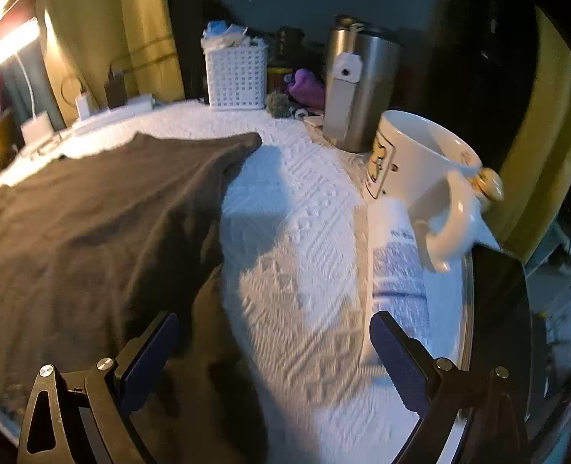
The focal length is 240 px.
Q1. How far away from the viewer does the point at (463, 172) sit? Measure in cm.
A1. Around 13 cm.

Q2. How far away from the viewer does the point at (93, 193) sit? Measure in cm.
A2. Around 19 cm.

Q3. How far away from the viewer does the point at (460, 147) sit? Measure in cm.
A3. Around 17 cm.

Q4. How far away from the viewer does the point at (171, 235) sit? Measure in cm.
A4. Around 15 cm.

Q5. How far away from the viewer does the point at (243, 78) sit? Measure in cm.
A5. Around 32 cm.

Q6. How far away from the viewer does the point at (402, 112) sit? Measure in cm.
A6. Around 19 cm.

